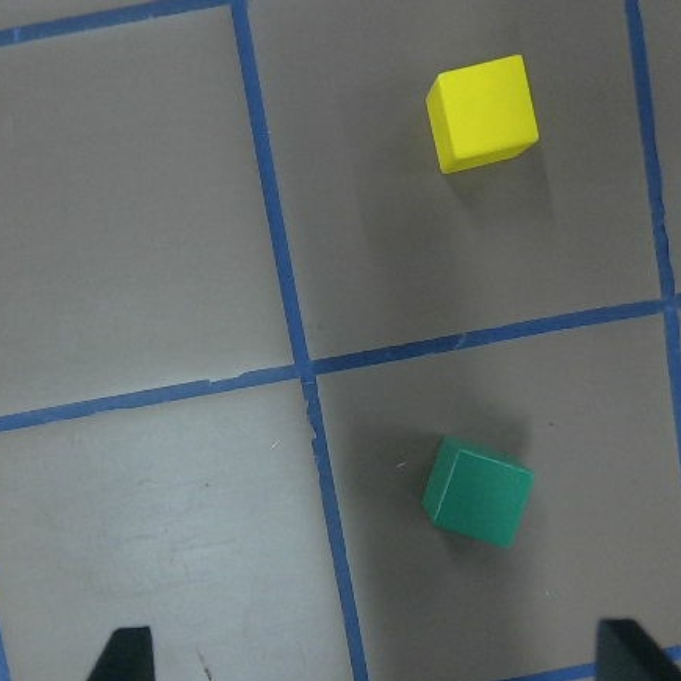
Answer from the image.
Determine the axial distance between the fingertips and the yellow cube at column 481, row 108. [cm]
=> approx. 27.2 centimetres
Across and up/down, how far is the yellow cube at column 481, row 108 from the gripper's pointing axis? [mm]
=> right by 84 millimetres, then up by 183 millimetres
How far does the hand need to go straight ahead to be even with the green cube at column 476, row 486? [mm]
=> approx. 269 millimetres
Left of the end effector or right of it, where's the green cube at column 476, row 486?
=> right
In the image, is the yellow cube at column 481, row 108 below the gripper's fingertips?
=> no
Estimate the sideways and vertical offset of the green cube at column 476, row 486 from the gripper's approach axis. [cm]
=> right by 8.5 centimetres, then down by 3.5 centimetres
